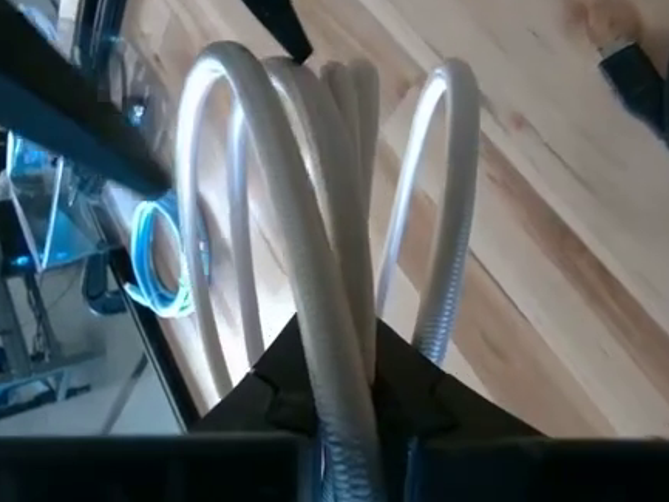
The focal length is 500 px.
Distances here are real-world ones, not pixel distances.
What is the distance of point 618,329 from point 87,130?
0.22 metres

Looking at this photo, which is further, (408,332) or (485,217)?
(408,332)

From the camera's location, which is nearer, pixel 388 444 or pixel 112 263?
pixel 388 444

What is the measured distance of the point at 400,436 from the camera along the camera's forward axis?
0.07 meters

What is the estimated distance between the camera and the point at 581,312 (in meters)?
0.23

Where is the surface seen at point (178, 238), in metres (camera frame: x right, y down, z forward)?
(-0.147, -0.012, 0.461)

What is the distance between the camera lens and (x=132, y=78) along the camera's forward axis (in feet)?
1.71

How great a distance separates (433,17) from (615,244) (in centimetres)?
14.0

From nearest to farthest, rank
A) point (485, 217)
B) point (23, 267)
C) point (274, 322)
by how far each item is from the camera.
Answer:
point (485, 217) < point (274, 322) < point (23, 267)

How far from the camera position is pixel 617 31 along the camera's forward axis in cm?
20.2

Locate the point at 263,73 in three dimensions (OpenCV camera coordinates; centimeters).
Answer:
(-1.2, -3.0, 8.4)

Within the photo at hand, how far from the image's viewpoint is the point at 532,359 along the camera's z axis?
9.75 inches

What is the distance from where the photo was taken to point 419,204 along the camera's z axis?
281mm

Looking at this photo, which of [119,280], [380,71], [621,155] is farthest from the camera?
[119,280]

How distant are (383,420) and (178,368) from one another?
0.52 meters

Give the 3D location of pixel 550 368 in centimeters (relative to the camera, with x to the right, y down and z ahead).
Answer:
(10.1, 5.5, 24.2)

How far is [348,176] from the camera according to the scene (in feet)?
0.27

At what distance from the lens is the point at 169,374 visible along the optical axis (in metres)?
0.54

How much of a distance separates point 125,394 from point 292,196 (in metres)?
3.47

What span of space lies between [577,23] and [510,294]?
122 millimetres

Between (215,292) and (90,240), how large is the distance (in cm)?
20.6

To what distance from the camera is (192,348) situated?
511 millimetres

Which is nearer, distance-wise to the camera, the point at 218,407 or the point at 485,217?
the point at 218,407
